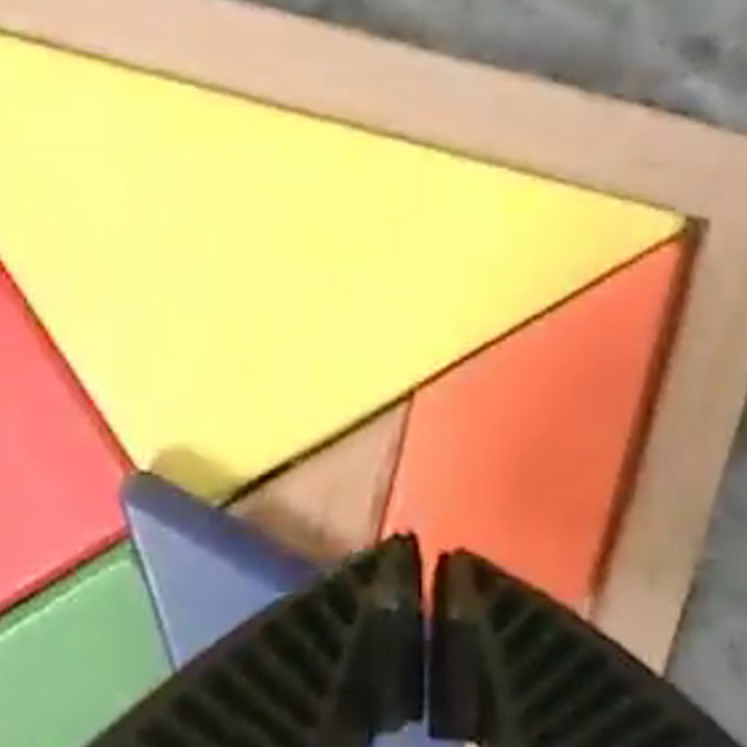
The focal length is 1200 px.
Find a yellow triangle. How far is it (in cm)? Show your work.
Pixel: (246, 270)
Endpoints: (163, 471), (261, 105)
Apparent span = √((261 - 163)² + (471 - 105)²) = 379 px
True span ≈ 4.4 cm
Depth = focal length · true span / apparent span = 1200 · 4.4 / 379 = 13.9 cm
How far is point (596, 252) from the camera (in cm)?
13.8
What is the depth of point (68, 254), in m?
0.138
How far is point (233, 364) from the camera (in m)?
0.140
